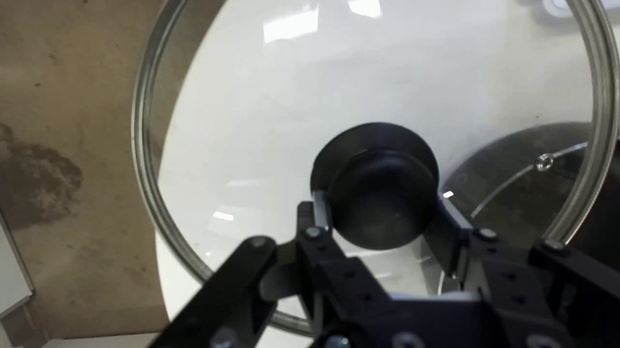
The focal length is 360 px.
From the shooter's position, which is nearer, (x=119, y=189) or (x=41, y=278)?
(x=119, y=189)

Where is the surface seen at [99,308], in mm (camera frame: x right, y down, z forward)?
(-843, 543, 1437)

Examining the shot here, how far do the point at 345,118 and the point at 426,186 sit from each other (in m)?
0.217

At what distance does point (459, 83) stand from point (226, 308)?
318 millimetres

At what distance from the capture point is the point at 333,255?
0.366 ft

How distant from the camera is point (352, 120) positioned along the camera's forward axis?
358mm

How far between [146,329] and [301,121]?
142.8 cm

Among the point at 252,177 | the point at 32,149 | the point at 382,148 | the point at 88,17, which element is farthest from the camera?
the point at 32,149

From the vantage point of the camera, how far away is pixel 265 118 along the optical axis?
36.9cm

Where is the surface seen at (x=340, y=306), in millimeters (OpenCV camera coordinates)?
(7, 33, 88)

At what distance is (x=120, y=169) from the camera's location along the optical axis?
124.3 cm

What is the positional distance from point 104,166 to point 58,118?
213 millimetres

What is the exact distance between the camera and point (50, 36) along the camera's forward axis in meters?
1.128

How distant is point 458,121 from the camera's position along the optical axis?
1.134 ft

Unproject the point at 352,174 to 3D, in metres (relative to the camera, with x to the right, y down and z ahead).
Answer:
(0.018, 0.000, 0.151)

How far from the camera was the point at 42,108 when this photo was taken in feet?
3.956

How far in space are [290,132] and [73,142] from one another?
117.2 centimetres

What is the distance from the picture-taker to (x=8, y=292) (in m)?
1.354

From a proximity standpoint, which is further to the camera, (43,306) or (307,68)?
(43,306)

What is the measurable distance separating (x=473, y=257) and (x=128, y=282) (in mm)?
1529

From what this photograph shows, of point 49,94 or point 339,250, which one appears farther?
point 49,94

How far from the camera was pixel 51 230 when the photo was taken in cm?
135.0

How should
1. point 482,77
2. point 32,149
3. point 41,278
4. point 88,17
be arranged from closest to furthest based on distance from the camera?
point 482,77, point 88,17, point 32,149, point 41,278
